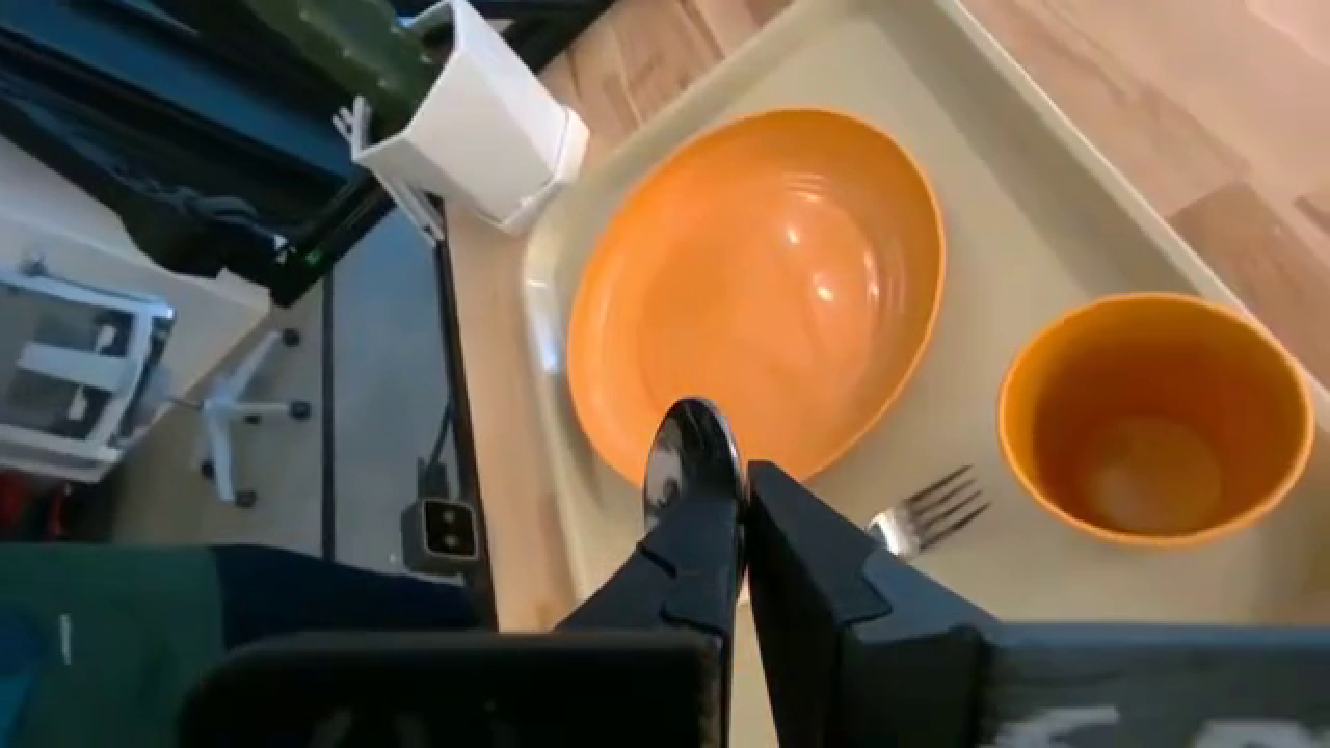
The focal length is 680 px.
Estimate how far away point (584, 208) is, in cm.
54.3
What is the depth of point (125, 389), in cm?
222.8
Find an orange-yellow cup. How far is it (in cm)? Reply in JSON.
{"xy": [1156, 418], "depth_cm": 28.4}
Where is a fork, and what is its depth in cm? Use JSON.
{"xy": [944, 508], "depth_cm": 32.5}
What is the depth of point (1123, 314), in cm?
22.9
